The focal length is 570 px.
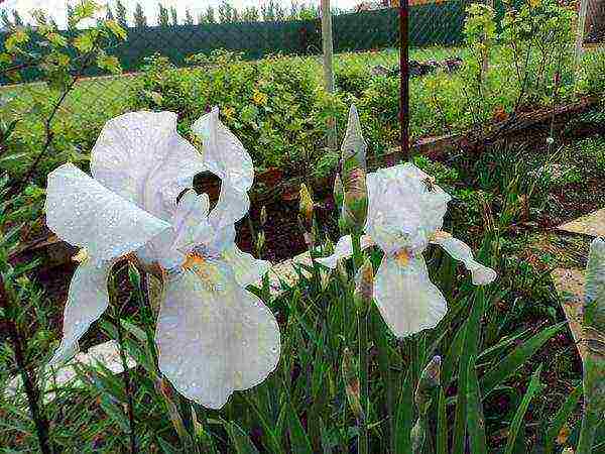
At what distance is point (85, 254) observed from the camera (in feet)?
2.47

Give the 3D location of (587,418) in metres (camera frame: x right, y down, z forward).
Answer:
(0.32, 0.21, 0.64)

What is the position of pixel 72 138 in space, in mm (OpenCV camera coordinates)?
(-1310, -502, 3252)

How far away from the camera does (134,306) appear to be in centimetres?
249

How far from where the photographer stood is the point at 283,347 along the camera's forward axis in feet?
4.46

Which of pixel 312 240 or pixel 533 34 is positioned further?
pixel 533 34

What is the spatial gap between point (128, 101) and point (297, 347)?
2853mm

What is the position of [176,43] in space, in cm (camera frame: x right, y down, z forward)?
(-211, -307, 959)

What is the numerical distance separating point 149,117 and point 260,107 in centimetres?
288

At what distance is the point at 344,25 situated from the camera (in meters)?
10.1

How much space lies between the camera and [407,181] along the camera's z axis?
117cm

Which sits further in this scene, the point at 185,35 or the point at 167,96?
the point at 185,35

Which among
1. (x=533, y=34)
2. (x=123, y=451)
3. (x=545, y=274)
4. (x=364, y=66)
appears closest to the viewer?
(x=123, y=451)

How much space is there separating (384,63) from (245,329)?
265 inches

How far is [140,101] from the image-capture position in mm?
3631

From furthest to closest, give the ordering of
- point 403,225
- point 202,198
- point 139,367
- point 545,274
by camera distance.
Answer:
1. point 545,274
2. point 139,367
3. point 403,225
4. point 202,198

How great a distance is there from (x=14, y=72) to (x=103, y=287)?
187 centimetres

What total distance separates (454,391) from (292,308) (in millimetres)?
563

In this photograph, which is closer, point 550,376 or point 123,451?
point 123,451

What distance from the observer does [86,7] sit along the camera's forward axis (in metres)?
2.41

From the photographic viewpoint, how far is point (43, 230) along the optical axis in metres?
2.73

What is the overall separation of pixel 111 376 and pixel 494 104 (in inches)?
174

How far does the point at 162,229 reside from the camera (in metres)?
0.58
